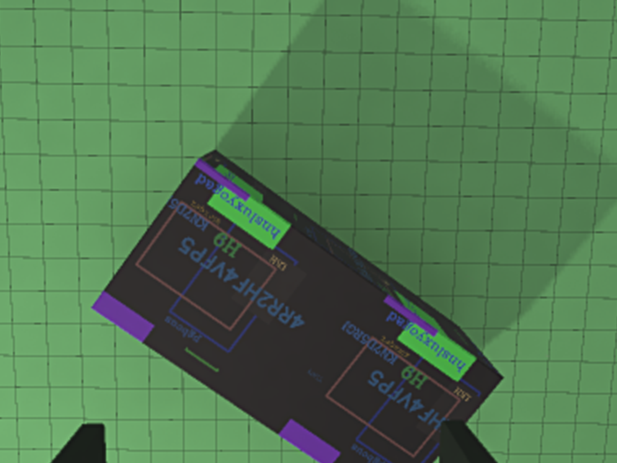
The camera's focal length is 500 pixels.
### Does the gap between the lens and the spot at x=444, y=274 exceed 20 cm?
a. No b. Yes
b

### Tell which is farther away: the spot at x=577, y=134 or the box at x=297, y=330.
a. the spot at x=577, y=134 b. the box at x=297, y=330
a

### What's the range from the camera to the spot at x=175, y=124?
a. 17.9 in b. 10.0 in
b

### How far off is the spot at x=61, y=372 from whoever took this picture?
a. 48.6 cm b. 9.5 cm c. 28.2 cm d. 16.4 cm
c

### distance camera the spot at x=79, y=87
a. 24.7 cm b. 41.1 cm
a

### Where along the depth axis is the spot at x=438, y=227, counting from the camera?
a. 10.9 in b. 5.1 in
a

